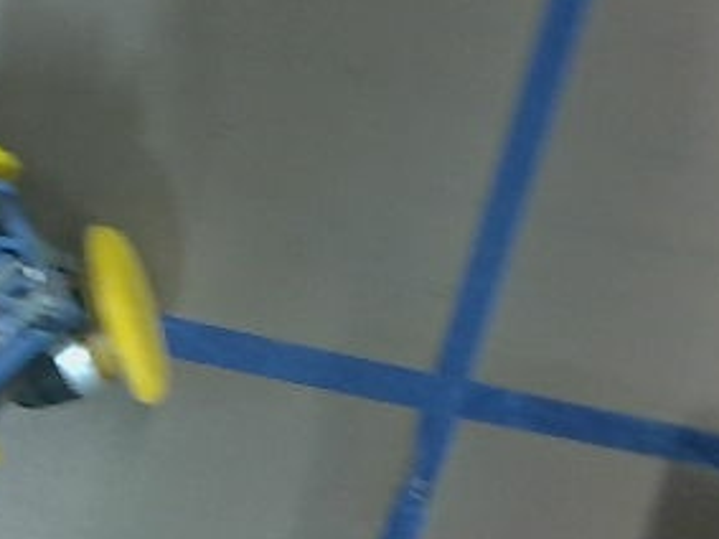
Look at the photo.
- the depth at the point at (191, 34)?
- About 0.254 meters.
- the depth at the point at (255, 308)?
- About 0.280 meters.
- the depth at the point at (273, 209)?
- About 0.272 meters.
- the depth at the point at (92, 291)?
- About 0.237 meters.
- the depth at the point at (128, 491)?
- About 0.289 meters.
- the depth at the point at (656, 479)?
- About 0.320 meters.
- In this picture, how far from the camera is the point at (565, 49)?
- About 0.275 meters.
